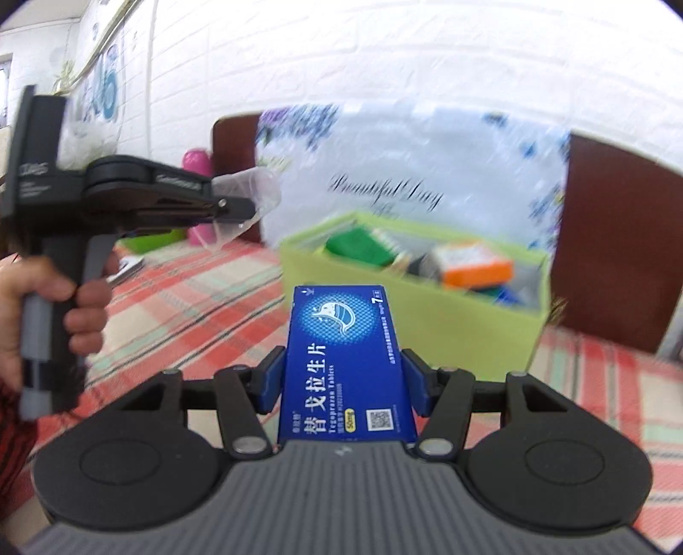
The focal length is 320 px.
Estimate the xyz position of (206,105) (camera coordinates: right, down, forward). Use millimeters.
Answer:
(-286, -362, 550)

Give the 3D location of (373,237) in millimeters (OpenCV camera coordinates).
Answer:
(36, -48, 373)

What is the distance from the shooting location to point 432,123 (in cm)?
34.5

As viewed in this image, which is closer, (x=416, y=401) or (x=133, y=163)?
(x=416, y=401)

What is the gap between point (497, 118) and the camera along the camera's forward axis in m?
0.304

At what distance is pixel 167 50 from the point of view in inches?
21.92

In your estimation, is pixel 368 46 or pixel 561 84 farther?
pixel 368 46

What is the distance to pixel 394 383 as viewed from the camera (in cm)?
10.3

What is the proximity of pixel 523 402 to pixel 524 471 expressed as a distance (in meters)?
0.028

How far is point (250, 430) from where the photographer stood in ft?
0.202

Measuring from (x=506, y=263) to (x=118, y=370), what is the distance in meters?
0.389

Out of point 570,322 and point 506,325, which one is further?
point 570,322

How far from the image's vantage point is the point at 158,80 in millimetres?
605

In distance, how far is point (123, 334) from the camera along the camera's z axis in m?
0.309

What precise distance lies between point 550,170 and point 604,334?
224mm

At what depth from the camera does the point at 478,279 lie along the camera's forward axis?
256mm

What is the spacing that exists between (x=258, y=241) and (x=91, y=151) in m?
1.025
